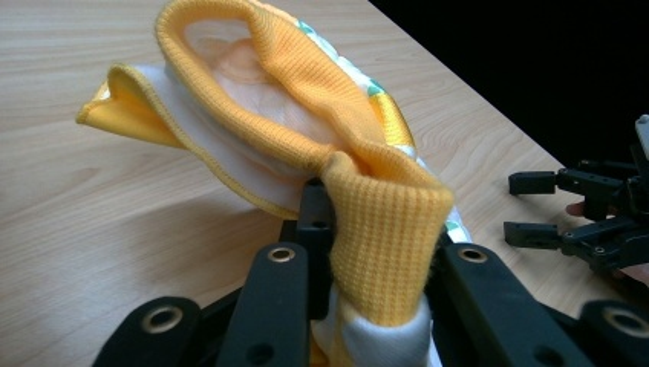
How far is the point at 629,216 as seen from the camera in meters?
0.254

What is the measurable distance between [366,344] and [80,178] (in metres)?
0.221

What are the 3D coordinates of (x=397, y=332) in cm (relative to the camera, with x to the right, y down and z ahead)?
(1.5, 3.1, 6.8)

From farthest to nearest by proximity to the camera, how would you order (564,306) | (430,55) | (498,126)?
(430,55)
(498,126)
(564,306)

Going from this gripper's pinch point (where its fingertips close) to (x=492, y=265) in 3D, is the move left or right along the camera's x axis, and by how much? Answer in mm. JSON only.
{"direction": "right", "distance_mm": 25}

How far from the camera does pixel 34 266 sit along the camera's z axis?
0.174m

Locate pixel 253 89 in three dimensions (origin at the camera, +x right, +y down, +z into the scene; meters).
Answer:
(-0.025, -0.034, 0.118)

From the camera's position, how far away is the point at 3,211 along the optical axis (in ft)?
0.609

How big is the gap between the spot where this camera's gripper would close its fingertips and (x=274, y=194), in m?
0.031

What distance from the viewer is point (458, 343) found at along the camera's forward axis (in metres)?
0.066

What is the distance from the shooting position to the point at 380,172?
3.30 inches

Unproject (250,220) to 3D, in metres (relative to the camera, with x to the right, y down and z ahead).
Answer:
(-0.052, 0.026, 0.231)

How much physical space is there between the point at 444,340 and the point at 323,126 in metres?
0.066

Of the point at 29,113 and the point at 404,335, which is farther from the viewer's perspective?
the point at 29,113

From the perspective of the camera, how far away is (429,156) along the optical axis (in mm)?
339

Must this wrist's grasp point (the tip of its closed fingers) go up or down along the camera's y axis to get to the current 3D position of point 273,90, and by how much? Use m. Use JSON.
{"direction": "up", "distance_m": 0.040}

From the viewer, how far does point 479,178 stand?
34.4 cm

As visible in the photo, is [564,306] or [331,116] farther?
[564,306]

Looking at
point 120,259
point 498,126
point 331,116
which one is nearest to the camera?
point 331,116

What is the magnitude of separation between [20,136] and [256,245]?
6.68 inches

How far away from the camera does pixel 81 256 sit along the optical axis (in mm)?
184

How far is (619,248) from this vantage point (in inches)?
9.42

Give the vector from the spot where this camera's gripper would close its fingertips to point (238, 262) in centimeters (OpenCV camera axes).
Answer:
(-6.4, 4.2, 9.6)

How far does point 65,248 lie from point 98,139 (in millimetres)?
85

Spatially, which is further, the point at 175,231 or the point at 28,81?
the point at 28,81

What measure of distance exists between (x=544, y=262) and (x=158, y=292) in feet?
1.024

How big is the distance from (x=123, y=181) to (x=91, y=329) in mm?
94
